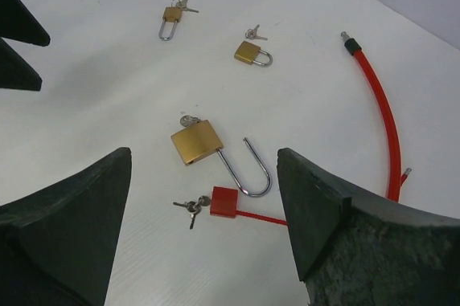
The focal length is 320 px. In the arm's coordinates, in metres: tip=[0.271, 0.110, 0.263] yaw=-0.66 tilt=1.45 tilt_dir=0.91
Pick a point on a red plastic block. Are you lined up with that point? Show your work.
Red plastic block: pixel (224, 197)
Going straight down, the gripper lands at: (209, 252)
Gap right in the picture ≈ 0.019 m
Gap up in the picture ≈ 0.058 m
Picture right, in the arm's axes = (cos(yaw), sin(yaw)) = (cos(-0.66), sin(-0.66)) = (0.790, -0.613)
Picture up, in the arm's axes = (-sin(yaw), cos(yaw)) = (0.613, 0.790)
Move = gap right × picture right + gap up × picture up = 0.019 × (0.790, -0.613) + 0.058 × (0.613, 0.790) = (0.051, 0.034) m
New position = tip + move = (0.271, 0.110) + (0.051, 0.034) = (0.322, 0.144) m
Distance to move = √(0.051² + 0.034²) = 0.061 m
Lined up (within 0.02 m)? 0.061 ≥ 0.02, so no
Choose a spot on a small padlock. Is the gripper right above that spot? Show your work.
Small padlock: pixel (198, 141)
Going straight down, the gripper lands at: (209, 252)
Gap right in the picture ≈ -0.014 m
Gap up in the picture ≈ 0.134 m
Picture right, in the arm's axes = (cos(yaw), sin(yaw)) = (cos(-0.66), sin(-0.66)) = (0.790, -0.613)
Picture up, in the arm's axes = (-sin(yaw), cos(yaw)) = (0.613, 0.790)
Move = gap right × picture right + gap up × picture up = -0.014 × (0.790, -0.613) + 0.134 × (0.613, 0.790) = (0.071, 0.114) m
New position = tip + move = (0.271, 0.110) + (0.071, 0.114) = (0.342, 0.224) m
Distance to move = √(0.071² + 0.114²) = 0.134 m
Lined up (within 0.02 m)? 0.134 ≥ 0.02, so no
